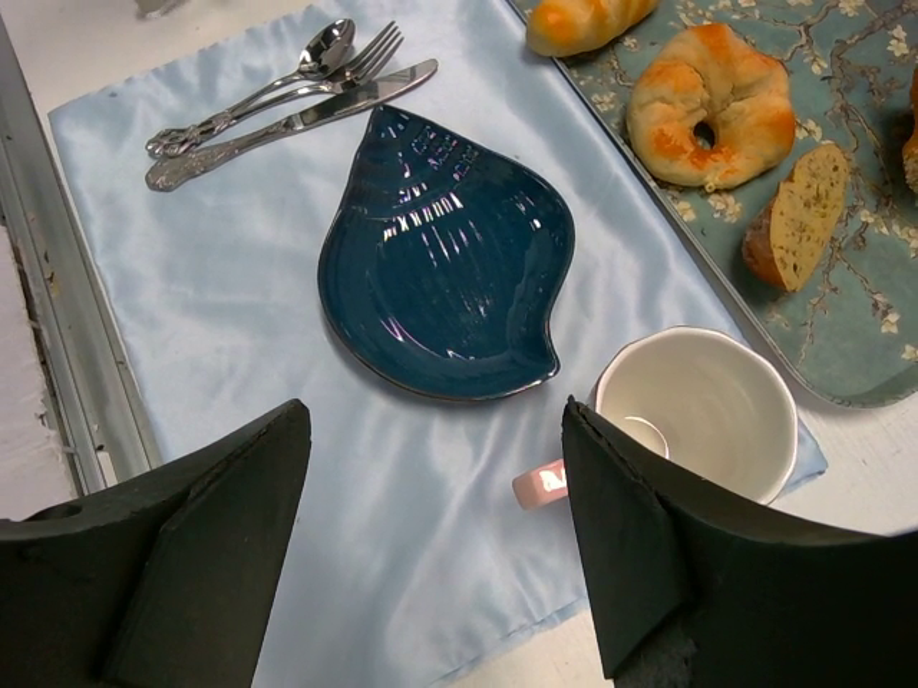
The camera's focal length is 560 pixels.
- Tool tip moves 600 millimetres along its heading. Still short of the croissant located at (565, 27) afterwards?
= no
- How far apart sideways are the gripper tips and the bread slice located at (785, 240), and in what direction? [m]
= right by 0.194
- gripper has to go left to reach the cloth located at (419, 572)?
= yes
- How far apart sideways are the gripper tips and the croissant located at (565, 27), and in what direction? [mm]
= right by 77
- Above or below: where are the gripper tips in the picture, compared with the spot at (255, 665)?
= above
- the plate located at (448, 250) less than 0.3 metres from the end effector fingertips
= yes
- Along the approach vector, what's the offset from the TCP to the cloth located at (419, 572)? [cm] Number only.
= 2.0
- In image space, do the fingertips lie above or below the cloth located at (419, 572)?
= above
